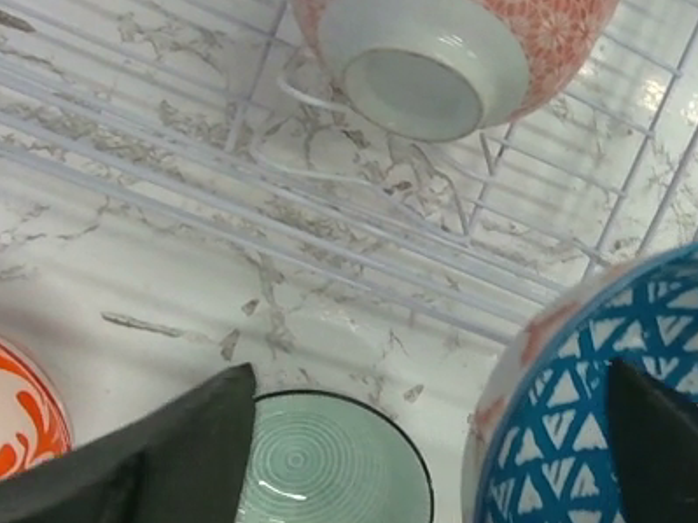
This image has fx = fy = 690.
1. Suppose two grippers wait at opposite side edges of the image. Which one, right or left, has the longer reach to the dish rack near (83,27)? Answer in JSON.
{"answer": "right"}
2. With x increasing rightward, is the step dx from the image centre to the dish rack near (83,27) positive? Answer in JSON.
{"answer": "no"}
